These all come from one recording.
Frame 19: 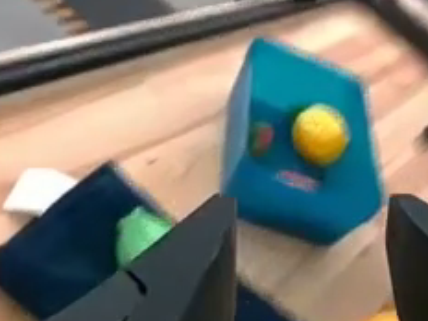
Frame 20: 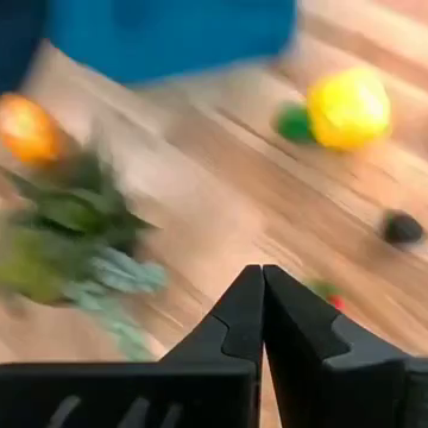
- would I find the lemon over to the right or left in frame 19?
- Right.
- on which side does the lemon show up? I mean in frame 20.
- Right.
